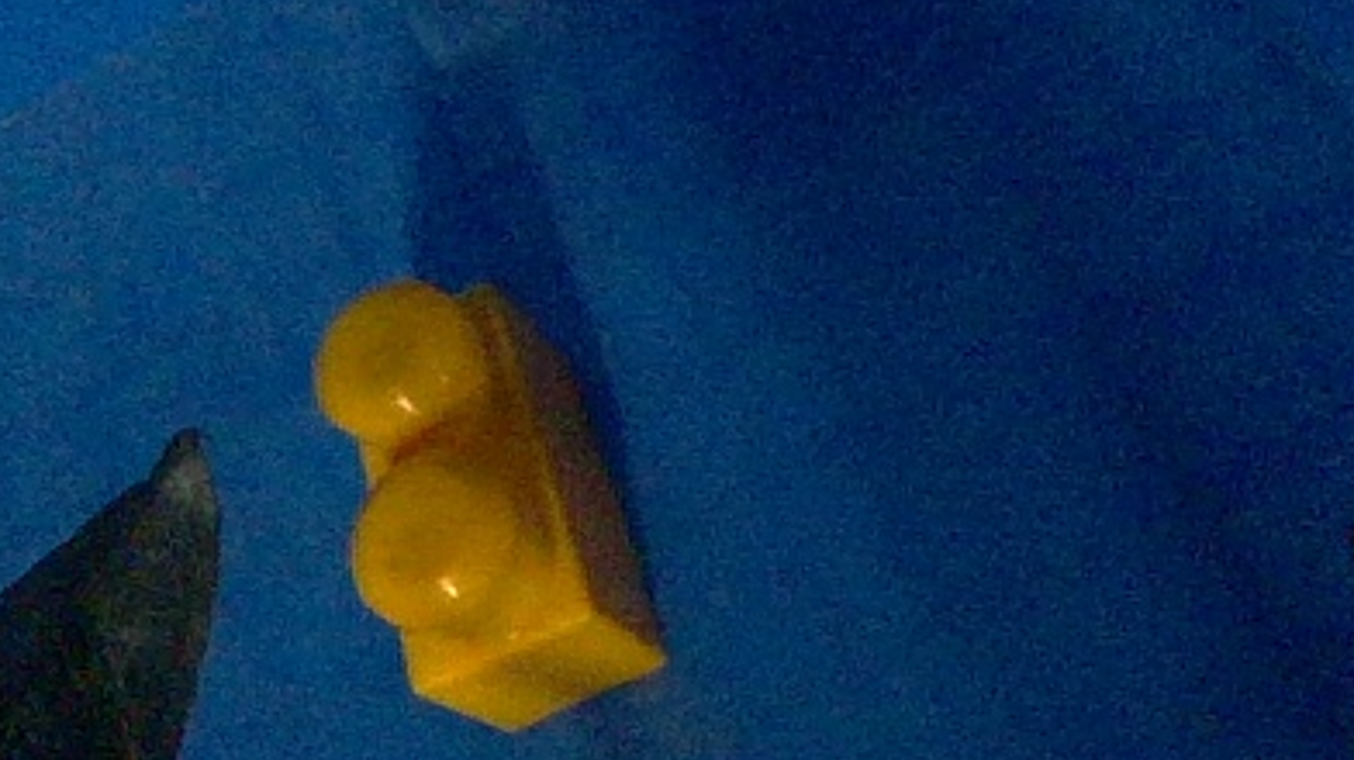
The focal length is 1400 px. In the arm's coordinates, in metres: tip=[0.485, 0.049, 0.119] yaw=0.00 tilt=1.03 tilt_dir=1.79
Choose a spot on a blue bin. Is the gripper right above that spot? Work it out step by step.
Blue bin: pixel (1075, 402)
Going straight down, the gripper lands at: (1031, 737)
Gap right in the picture ≈ 0.015 m
Gap up in the picture ≈ 0.057 m
Picture right, in the arm's axes = (cos(yaw), sin(yaw)) = (cos(0.00), sin(0.00)) = (1.000, 0.000)
Picture up, in the arm's axes = (-sin(yaw), cos(yaw)) = (0.000, 1.000)
Move = gap right · picture right + gap up · picture up = 0.015 · (1.000, 0.000) + 0.057 · (0.000, 1.000) = (0.015, 0.057) m
Target = tip + move = (0.485, 0.049) + (0.015, 0.057) = (0.500, 0.106) m
Distance to move = √(0.015² + 0.057²) = 0.059 m
Lined up (within 0.02 m)? 0.059 ≥ 0.02, so no
